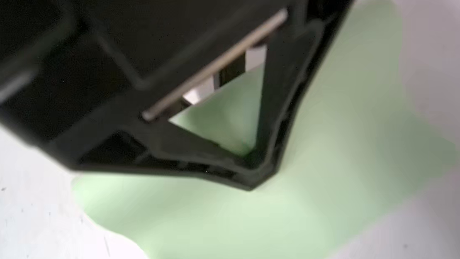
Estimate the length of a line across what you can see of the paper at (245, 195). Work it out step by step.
Real span ≈ 12.1 cm
Endpoints: (147, 256), (407, 97)
Span in pixels = √((407 − 147)² + (256 − 97)²) = 305 px
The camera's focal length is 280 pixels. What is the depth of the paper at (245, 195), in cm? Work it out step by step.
Depth = focal length × real span / span in pixels = 280 × 12.1 / 305 = 11.1 cm
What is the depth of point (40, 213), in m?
0.140
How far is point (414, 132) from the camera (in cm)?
10.6
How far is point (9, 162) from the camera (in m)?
0.158
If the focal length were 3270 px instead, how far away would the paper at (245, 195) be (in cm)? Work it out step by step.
Depth = focal length × real span / span in pixels = 3270 × 12.1 / 305 = 129.7 cm
